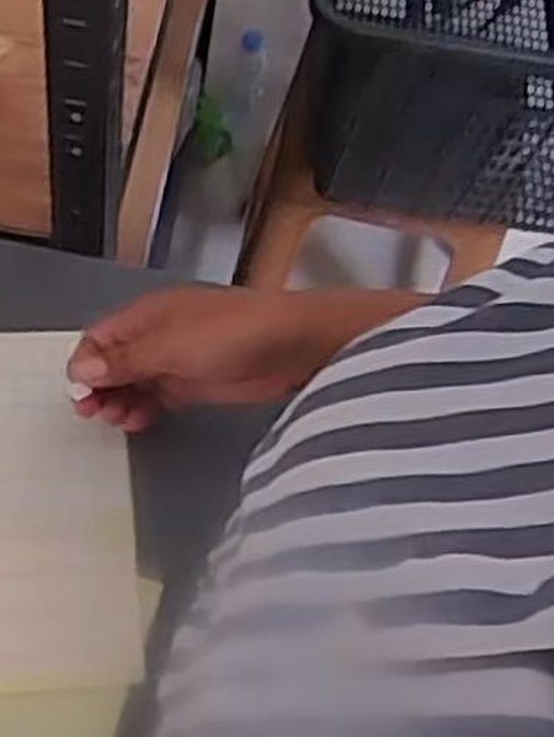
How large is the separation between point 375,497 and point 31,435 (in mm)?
322

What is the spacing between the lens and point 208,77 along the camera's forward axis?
1.607 meters

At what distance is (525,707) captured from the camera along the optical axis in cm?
24.1

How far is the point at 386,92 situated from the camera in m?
0.963

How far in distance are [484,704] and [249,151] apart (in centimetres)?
159.5

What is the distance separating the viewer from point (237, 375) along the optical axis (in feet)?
1.784

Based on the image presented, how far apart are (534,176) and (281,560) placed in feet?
2.767

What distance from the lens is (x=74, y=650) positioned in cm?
52.9

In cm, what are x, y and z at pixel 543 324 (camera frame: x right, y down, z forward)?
(7.6, -1.3, 31.9)

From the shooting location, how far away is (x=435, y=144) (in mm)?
1044

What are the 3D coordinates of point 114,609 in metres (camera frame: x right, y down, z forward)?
(-0.083, 0.121, 0.540)

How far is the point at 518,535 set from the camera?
0.272 meters

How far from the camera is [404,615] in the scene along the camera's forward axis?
274 mm

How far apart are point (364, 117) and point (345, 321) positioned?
20.17 inches

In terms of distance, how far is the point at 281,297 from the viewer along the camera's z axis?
21.26 inches

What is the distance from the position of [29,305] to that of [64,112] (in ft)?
0.378

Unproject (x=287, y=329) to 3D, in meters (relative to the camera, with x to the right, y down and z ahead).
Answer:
(0.004, -0.020, 0.529)
